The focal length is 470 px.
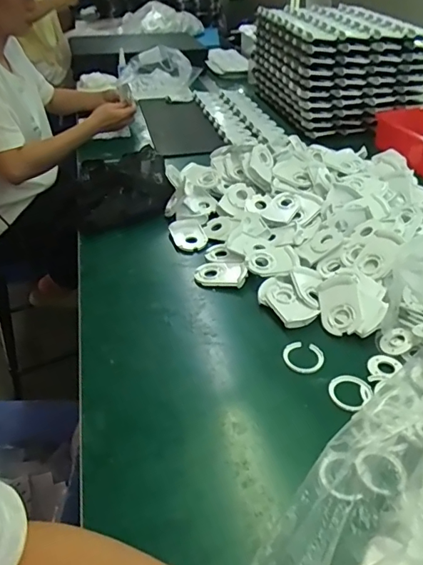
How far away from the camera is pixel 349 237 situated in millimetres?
807

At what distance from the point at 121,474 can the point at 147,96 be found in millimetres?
1402

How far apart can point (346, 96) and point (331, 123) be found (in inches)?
3.15

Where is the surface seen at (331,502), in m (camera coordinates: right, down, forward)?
(0.111, 0.203, 0.433)

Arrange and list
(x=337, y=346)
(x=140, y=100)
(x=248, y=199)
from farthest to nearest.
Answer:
(x=140, y=100), (x=248, y=199), (x=337, y=346)

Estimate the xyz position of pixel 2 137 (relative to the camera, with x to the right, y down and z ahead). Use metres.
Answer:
(-0.461, -0.319, 1.045)

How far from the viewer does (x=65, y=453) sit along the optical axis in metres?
1.310

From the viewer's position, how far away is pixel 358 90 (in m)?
1.261

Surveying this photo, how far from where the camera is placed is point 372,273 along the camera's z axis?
2.320 ft

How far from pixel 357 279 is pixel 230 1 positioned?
7.553 feet

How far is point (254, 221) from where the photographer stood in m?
0.860

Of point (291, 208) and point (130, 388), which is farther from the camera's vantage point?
point (291, 208)

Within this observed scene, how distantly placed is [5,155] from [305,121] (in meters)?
0.772

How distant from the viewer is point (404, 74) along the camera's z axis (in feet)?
4.159

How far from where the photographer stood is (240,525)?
44.4cm

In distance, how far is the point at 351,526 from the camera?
432 millimetres

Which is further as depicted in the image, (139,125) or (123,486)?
(139,125)

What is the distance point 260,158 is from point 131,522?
717mm

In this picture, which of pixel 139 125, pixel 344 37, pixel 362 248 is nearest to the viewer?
pixel 362 248

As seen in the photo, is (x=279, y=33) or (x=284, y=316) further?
(x=279, y=33)

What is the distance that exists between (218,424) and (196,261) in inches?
13.25

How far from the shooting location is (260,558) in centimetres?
40.7

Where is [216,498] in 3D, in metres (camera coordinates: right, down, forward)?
(0.005, 0.213, 0.465)
